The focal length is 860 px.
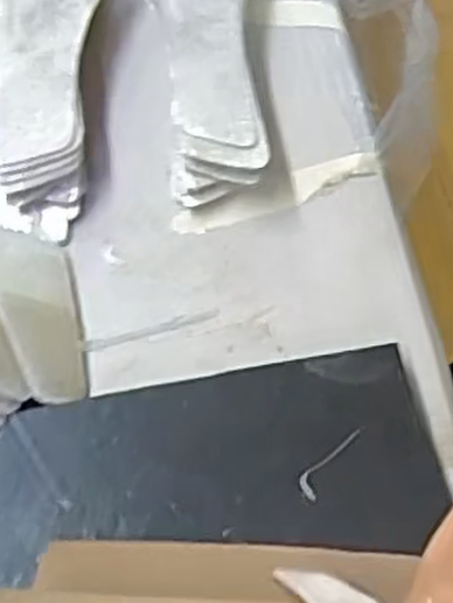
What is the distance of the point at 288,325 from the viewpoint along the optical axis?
41.1cm

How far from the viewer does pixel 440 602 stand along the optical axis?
22.5 centimetres

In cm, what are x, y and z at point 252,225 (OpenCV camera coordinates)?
(1.3, -3.8, 42.7)

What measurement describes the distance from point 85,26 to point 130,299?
0.147m

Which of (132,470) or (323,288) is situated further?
(323,288)

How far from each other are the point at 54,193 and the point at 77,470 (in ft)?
0.426

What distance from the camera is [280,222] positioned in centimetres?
42.9

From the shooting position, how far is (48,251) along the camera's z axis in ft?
1.321

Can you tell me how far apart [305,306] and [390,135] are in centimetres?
11.3

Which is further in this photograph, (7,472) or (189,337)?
(189,337)

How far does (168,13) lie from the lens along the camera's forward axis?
43.7 centimetres

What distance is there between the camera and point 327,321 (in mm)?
414

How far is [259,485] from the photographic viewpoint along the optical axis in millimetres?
357

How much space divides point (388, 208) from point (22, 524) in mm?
226

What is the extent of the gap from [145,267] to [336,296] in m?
0.093

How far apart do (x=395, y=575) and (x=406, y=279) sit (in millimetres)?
150

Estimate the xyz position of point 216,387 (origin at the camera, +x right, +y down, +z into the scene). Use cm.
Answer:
(-0.4, 3.4, 37.1)

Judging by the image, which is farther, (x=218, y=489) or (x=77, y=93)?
(x=77, y=93)

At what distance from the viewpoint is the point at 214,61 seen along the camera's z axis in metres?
0.420

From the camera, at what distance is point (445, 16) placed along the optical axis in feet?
4.904

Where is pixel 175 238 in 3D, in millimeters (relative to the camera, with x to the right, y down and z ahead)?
(-25, -32, 424)
